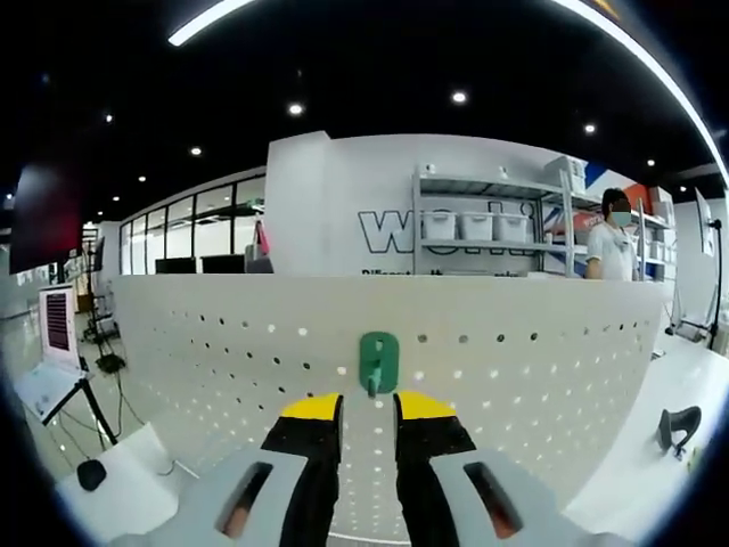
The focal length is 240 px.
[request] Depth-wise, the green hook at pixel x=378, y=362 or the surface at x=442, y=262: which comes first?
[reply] the green hook at pixel x=378, y=362
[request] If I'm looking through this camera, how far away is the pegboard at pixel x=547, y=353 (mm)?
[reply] 129 mm
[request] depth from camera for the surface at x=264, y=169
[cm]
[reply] 317.7 cm
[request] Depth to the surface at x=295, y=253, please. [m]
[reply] 2.467 m
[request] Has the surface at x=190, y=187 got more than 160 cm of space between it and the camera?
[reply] yes
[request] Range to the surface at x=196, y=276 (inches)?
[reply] 6.7 in
